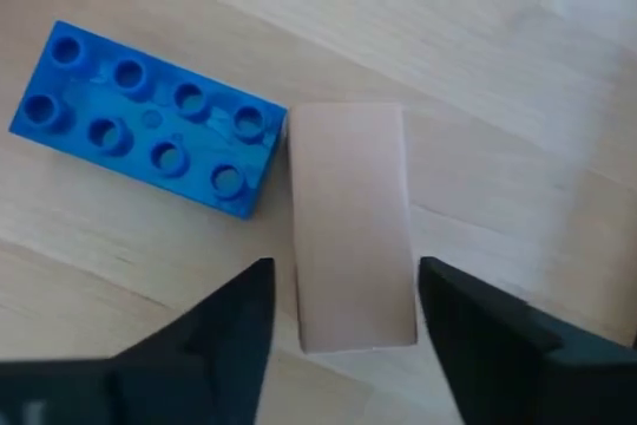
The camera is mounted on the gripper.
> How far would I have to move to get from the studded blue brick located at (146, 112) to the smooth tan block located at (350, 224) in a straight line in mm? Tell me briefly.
roughly 60 millimetres
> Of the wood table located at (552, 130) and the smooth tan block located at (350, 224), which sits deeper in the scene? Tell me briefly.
The wood table, it's more distant.
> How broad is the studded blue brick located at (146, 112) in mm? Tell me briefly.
32 millimetres wide.
